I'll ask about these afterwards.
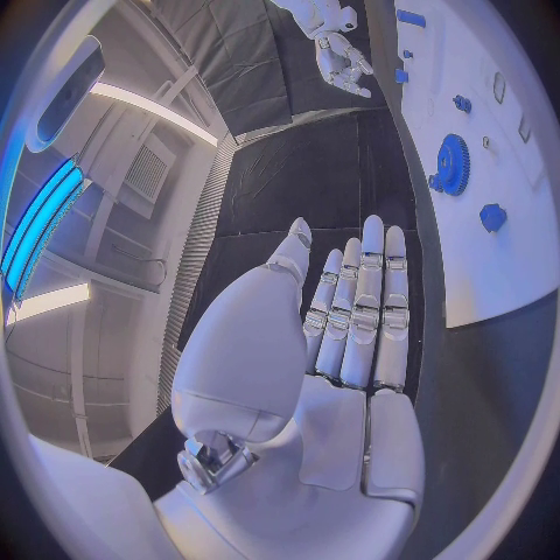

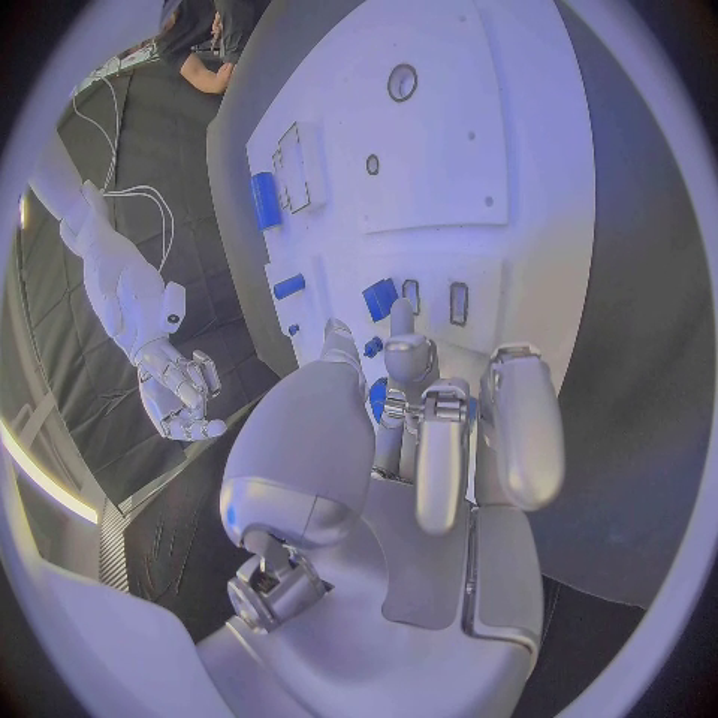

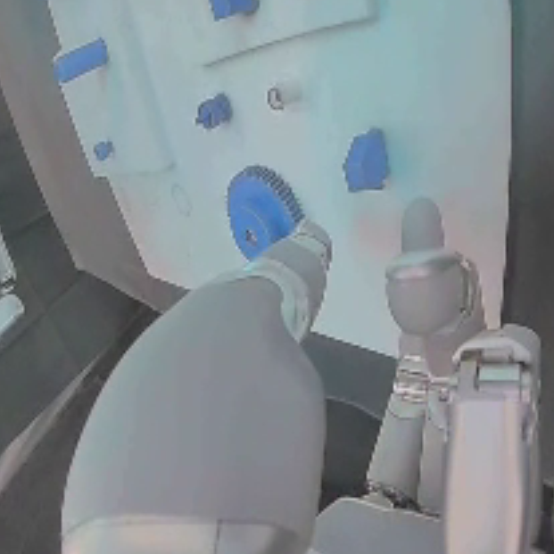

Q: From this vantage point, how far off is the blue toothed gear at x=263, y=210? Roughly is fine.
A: Approximately 21 cm
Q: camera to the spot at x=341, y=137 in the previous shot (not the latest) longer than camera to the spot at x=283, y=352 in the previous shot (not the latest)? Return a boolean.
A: False
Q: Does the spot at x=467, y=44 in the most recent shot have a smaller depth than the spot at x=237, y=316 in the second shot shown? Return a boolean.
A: True
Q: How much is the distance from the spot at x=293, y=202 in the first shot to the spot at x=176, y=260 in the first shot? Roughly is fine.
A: Approximately 132 cm
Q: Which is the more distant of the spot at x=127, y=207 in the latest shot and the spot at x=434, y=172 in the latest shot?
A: The spot at x=127, y=207 in the latest shot
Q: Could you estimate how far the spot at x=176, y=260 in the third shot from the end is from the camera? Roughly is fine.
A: Approximately 144 cm
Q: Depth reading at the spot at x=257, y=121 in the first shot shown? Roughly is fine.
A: Approximately 108 cm
